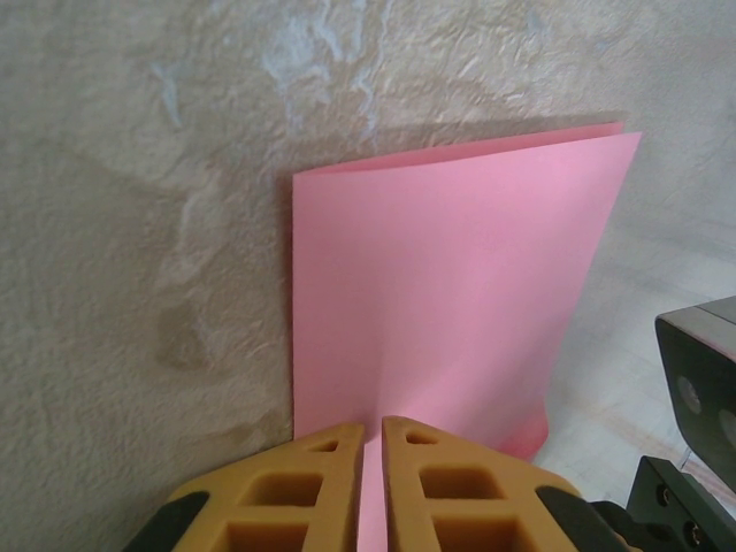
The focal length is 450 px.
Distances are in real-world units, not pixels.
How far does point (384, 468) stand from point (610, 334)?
0.130m

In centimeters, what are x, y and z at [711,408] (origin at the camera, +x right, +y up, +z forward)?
(8.9, -3.5, 11.3)

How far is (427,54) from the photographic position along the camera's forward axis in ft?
0.218

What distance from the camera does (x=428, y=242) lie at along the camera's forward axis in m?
0.082

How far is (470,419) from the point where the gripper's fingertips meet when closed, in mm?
44

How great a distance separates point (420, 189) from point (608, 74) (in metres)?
0.062

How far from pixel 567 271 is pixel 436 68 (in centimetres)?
8.1

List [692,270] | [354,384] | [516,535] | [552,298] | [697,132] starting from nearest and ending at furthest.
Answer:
1. [516,535]
2. [354,384]
3. [552,298]
4. [697,132]
5. [692,270]

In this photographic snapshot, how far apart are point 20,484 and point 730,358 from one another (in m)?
0.130

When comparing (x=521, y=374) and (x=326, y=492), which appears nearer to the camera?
(x=326, y=492)

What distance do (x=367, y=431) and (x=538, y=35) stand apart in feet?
0.277

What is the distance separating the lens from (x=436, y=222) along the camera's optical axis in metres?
0.081

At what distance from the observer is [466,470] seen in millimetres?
71

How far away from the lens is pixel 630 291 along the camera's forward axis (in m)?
0.172

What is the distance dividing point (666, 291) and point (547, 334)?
0.110 m

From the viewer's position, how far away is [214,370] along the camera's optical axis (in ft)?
0.210

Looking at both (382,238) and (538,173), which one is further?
(538,173)

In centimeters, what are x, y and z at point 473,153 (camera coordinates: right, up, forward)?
(2.0, 2.1, 8.0)

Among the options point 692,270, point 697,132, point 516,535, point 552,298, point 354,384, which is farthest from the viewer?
point 692,270

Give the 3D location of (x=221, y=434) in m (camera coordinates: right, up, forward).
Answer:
(-0.022, -0.025, 0.069)

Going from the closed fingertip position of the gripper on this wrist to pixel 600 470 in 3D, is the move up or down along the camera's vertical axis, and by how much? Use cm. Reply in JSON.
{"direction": "down", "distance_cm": 8.6}

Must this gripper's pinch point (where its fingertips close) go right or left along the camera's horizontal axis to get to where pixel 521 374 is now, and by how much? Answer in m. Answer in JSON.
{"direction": "right", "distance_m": 0.048}

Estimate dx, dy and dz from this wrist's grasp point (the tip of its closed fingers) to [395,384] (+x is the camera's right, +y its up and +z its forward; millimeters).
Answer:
(6, 11, 1)

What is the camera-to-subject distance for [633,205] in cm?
14.1

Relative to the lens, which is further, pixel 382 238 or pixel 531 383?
pixel 531 383

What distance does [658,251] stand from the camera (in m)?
0.175

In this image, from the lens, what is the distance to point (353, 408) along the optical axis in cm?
8.9
